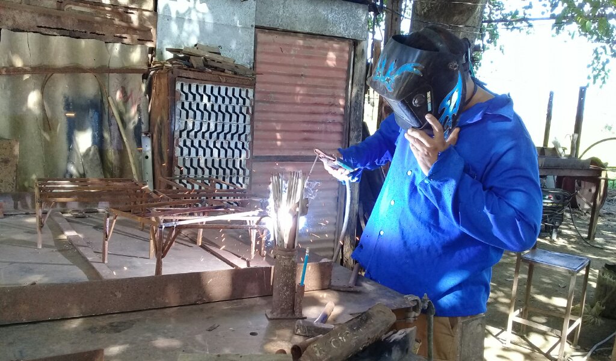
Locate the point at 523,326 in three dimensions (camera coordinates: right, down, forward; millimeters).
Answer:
(2680, 1818, 6219)

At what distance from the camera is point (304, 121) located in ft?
23.6

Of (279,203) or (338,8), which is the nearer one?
(279,203)

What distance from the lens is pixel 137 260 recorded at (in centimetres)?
364

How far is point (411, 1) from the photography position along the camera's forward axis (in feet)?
20.9

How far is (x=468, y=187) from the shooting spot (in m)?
2.21

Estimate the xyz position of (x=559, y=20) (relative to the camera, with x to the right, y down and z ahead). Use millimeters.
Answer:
(2888, -1843, 5738)

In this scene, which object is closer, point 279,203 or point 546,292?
point 279,203

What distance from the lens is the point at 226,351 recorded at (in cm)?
207

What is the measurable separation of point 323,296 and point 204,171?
3295 millimetres

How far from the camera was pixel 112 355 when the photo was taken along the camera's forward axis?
197cm

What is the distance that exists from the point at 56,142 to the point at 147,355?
4251 mm

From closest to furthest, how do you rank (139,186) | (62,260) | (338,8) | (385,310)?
1. (385,310)
2. (62,260)
3. (139,186)
4. (338,8)

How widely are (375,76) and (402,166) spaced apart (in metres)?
0.57

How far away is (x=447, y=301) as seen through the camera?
260cm

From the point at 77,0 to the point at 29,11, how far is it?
471mm

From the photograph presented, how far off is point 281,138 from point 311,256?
3735 mm

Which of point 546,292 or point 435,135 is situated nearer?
point 435,135

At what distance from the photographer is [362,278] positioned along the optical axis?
3.06 m

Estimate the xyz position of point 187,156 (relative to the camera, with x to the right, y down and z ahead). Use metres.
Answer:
(-1.33, -0.26, 5.54)

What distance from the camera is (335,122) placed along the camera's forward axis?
745cm

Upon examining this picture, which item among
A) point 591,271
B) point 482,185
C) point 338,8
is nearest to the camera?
point 482,185

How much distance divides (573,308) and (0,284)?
6.82 metres
